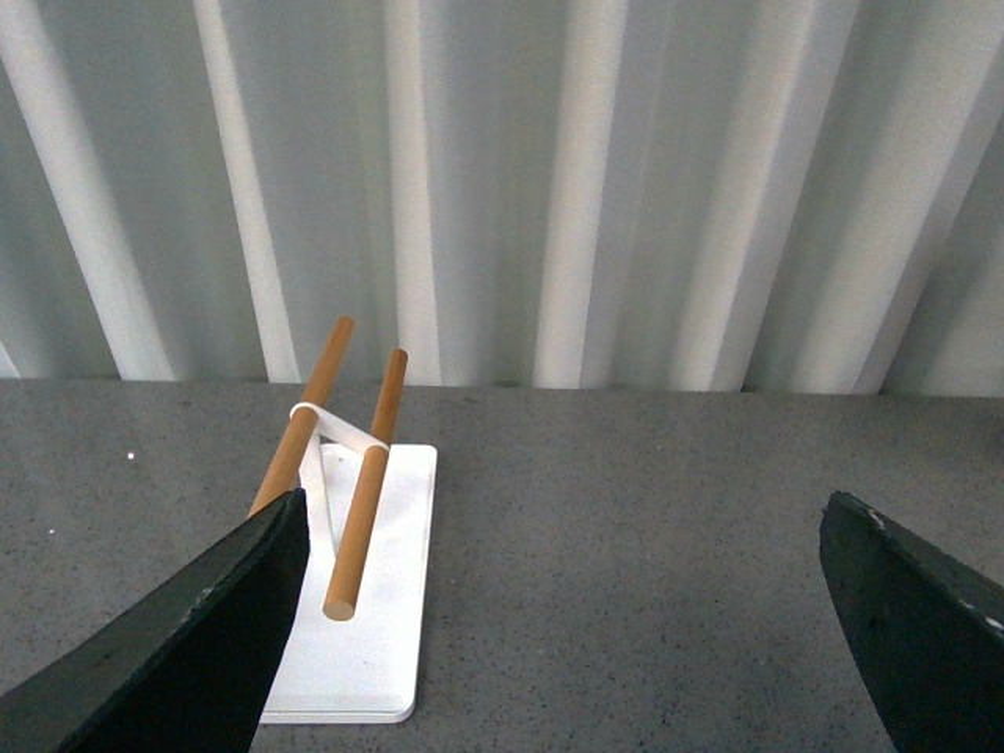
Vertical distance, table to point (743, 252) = 16.8 cm.
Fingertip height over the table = 28.7 cm.
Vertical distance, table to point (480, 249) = 15.3 cm.
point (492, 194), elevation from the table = 20.6 cm.
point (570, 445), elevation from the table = 0.0 cm.
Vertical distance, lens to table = 35.8 cm.
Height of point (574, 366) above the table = 3.1 cm.
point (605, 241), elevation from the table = 17.1 cm.
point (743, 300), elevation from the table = 11.7 cm.
